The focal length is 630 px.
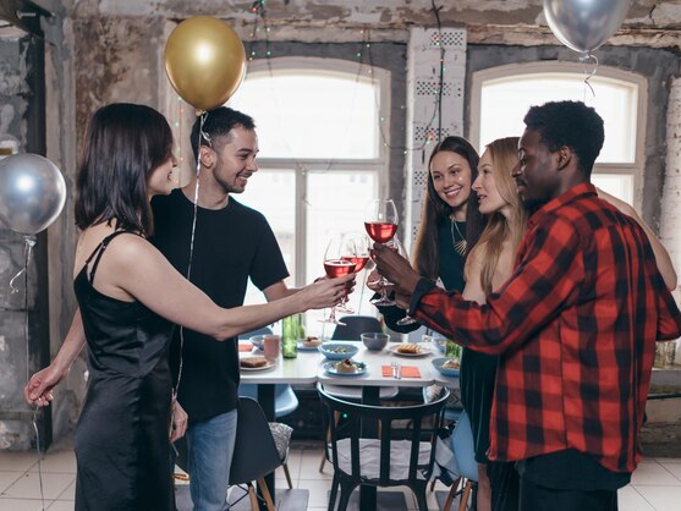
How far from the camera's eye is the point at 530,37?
4.22 m

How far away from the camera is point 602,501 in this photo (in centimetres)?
152

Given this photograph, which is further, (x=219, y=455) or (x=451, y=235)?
(x=451, y=235)

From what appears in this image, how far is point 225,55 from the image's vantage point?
207cm

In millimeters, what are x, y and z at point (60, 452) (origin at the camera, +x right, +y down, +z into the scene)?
(-1722, 1214, 3886)

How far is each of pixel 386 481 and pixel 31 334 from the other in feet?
8.18

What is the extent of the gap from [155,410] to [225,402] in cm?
52

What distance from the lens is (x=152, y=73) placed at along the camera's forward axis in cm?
399

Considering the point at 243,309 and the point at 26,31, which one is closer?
the point at 243,309

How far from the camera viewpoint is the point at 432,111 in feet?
13.6

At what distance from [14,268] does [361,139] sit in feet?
7.99

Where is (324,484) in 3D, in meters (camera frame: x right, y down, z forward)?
(-0.09, 1.28, 3.56)

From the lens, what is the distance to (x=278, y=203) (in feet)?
15.0

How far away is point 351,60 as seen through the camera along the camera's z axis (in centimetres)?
440

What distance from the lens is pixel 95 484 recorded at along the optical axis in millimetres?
1610

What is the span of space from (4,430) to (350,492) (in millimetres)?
2469

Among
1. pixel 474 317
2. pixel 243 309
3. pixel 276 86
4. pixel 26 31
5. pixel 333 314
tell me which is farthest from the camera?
pixel 276 86

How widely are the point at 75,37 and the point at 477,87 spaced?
266cm

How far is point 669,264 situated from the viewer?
1983 millimetres

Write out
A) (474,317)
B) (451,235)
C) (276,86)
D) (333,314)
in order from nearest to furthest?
1. (474,317)
2. (333,314)
3. (451,235)
4. (276,86)

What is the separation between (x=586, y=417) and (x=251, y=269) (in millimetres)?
1326

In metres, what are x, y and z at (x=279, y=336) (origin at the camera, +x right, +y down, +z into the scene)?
(-0.32, 0.43, 3.37)
